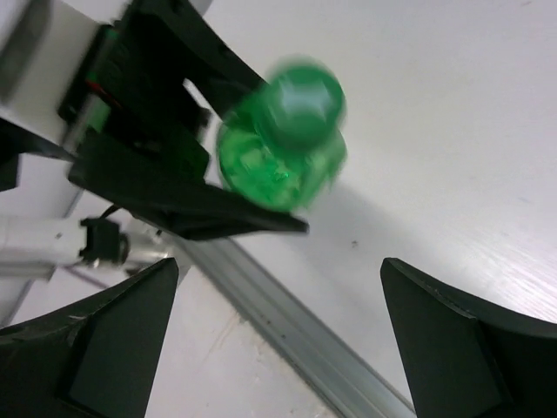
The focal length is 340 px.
### Please estimate how far the surface at (x=524, y=175) lies from the surface at (x=230, y=253). Reply in plain English.
43 centimetres

### Depth estimate for the surface at (x=524, y=175), please. Reply in plain English.
It's 40 centimetres away.

### Which is the more distant of the surface at (x=230, y=253) and the surface at (x=177, y=41)? Reply in plain English.
The surface at (x=230, y=253) is the farther one.

### What's the depth to the surface at (x=243, y=214)? Reply in plain English.
18 centimetres from the camera.

### Please report the distance between the lens and the surface at (x=412, y=79). Reply in plain English.
Approximately 48 centimetres.

### 30 centimetres — is the surface at (x=382, y=26) closer than that to the camera?
No.

